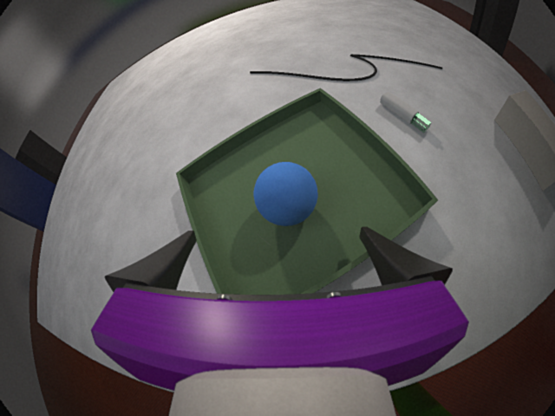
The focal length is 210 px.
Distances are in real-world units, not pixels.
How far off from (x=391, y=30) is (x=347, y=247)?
1.232ft

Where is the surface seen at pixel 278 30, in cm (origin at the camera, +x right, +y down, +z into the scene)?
(0.2, -32.5, 28.8)

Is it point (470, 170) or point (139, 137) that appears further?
point (139, 137)

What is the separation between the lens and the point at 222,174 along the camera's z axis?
0.175 metres

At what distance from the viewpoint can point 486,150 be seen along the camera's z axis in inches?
4.91

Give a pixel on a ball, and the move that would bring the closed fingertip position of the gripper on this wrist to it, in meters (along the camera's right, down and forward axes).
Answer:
[285,193], offset (0.004, -0.023, -0.006)

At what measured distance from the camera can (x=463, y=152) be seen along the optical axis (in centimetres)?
13.1

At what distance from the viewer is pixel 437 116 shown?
15.0 cm

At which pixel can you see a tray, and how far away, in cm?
(343, 205), 13.9 cm

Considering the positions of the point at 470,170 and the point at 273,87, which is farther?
the point at 273,87

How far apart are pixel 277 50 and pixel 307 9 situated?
0.251m

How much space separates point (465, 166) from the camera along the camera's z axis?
0.127 m

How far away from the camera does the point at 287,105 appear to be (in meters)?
0.171

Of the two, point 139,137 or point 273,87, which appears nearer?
point 273,87

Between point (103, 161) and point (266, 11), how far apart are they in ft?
1.684

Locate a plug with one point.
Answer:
(405, 111)

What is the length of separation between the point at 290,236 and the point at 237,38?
0.402 meters

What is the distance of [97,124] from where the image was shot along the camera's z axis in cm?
35.8

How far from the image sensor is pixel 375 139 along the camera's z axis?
13.9cm

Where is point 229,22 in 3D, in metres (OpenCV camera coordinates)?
(-0.128, -0.495, 0.392)
